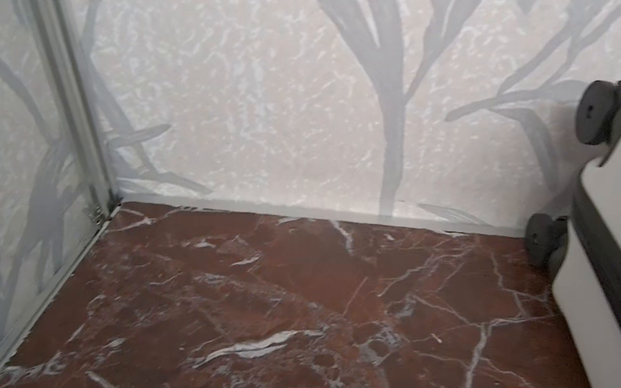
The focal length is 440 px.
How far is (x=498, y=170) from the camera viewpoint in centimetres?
55.5

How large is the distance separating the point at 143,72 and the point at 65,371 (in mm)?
314

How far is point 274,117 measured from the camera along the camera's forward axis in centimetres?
55.5

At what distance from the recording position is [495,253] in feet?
1.728

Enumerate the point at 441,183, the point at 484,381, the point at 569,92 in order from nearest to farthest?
the point at 484,381 → the point at 569,92 → the point at 441,183

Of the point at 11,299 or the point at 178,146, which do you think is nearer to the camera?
the point at 11,299

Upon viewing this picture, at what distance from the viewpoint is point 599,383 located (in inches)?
13.94

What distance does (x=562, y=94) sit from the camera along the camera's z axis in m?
0.494

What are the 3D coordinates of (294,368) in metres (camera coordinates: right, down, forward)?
(-0.014, 0.150, 0.412)

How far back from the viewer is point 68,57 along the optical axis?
1.703ft

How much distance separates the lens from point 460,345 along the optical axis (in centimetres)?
42.9

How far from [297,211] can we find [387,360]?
0.230 metres

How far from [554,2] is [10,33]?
1.838ft

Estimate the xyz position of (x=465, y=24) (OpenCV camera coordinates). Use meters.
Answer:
(0.167, -0.170, 0.467)

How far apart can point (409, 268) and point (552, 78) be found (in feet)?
0.842

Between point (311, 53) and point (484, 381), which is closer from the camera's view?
point (484, 381)

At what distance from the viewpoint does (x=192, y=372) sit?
409 mm

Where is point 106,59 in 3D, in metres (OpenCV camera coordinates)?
(-0.240, -0.149, 0.537)

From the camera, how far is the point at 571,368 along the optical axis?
1.341 ft

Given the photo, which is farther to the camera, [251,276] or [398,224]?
[398,224]

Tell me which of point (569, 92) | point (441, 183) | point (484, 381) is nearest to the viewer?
point (484, 381)

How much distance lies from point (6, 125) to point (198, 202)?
22.2cm

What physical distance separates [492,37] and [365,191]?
0.233 m
